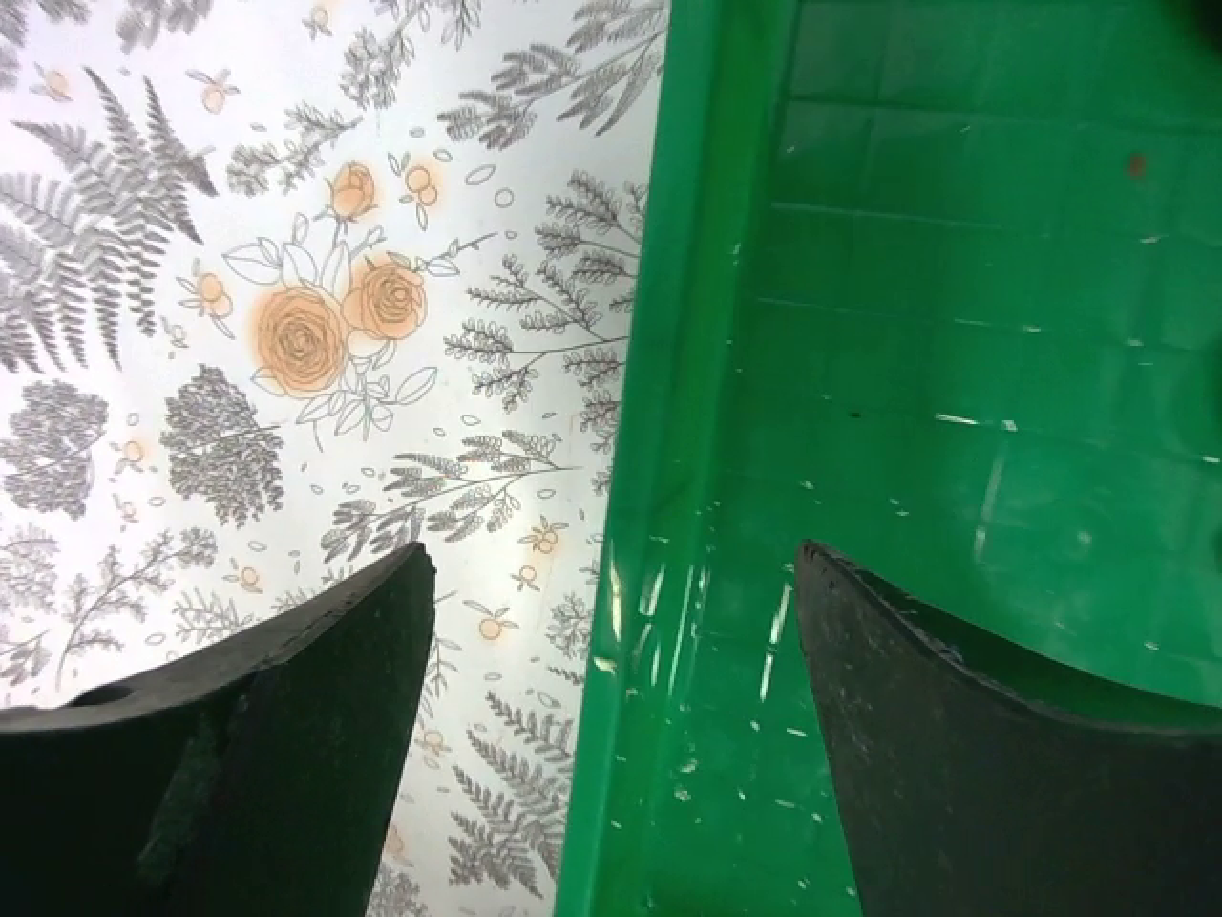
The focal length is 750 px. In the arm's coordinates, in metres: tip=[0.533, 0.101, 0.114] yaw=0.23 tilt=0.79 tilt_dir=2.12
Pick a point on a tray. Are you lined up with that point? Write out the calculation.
Tray: at (927, 352)
Where the gripper would land, going straight down: (703, 489)
Error right in the picture ≈ 0.065 m
Error up in the picture ≈ 0.042 m
Picture right, in the arm's axes = (cos(yaw), sin(yaw)) = (cos(0.23), sin(0.23)) = (0.974, 0.228)
Picture up, in the arm's axes = (-sin(yaw), cos(yaw)) = (-0.228, 0.974)
Move = error right × picture right + error up × picture up = 0.065 × (0.974, 0.228) + 0.042 × (-0.228, 0.974) = (0.054, 0.056) m
Target = tip + move = (0.533, 0.101) + (0.054, 0.056) = (0.587, 0.157) m
Distance to move = √(0.054² + 0.056²) = 0.078 m
Lined up (within 0.02 m)? 0.078 ≥ 0.02, so no
